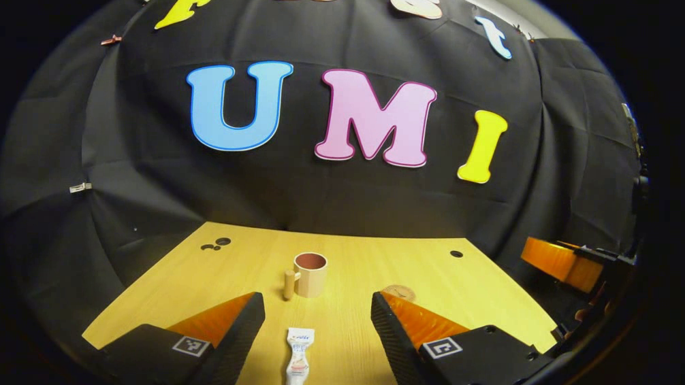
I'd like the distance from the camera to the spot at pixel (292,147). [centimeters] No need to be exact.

Somewhere near 59cm.

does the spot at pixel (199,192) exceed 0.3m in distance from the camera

yep

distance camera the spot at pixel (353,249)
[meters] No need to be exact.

It's roughly 0.66m from the lens.

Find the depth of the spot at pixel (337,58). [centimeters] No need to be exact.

49cm or so.

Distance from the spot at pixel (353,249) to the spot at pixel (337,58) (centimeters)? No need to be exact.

approx 64cm

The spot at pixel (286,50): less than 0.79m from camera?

yep

